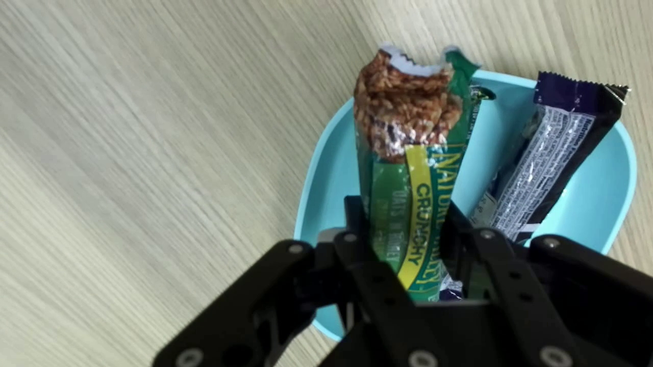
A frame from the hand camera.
> The green wrapped granola bar at pixel (402,176) is it farther from camera than the surface at (368,34)?
Options: Yes | No
No
> Between the surface at (250,309) and the turquoise tray at pixel (325,203), which is nearer the lens?
Options: the turquoise tray at pixel (325,203) | the surface at (250,309)
the surface at (250,309)
> In this picture, how far from the camera is the surface at (49,34)?
Options: 19.2 centimeters | 39.5 centimeters | 9.4 centimeters | 4.6 centimeters
19.2 centimeters
> Give me the range from the camera to the surface at (88,226).
Options: 23.7 centimeters | 11.2 centimeters
23.7 centimeters
> How far from the camera would you say the surface at (254,100) is?
Options: 31.1 centimeters | 20.9 centimeters | 46.3 centimeters
20.9 centimeters
> Is the surface at (247,214) less than 60 centimeters away from where the picture was taken?
Options: No | Yes
Yes
> How far from the camera would you say the surface at (46,293) is?
Options: 13.3 centimeters | 25.6 centimeters
25.6 centimeters
